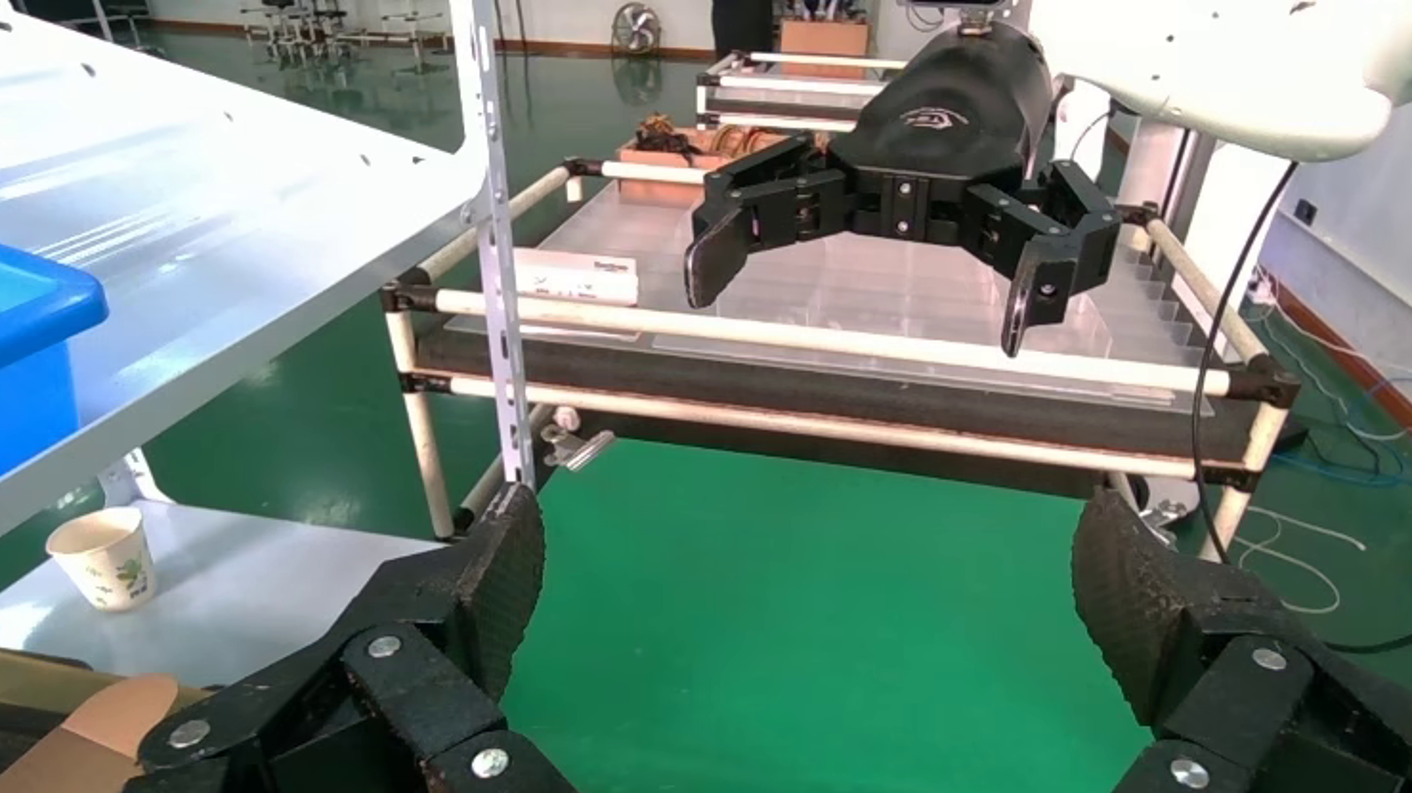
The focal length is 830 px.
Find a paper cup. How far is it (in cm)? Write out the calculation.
Position in the image: (100, 543)
Opposite edges: (89, 515), (113, 609)
Apparent span = √((113 - 89)² + (609 - 515)²) = 97 px
Real span ≈ 9.4 cm
Depth = focal length × real span / apparent span = 830 × 9.4 / 97 = 80.4 cm
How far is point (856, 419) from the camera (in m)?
1.007
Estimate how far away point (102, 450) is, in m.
0.344
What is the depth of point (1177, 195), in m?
2.099
